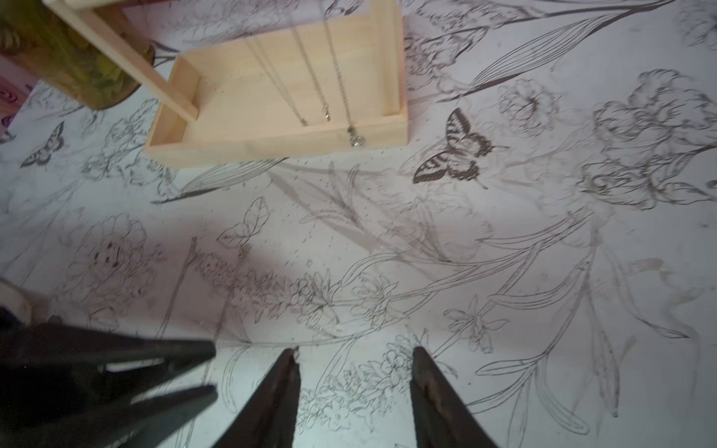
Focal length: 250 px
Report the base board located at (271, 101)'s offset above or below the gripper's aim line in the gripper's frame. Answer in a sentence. It's 69 millimeters up in the gripper's frame.
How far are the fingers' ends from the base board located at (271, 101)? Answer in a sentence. It's 321 millimeters.
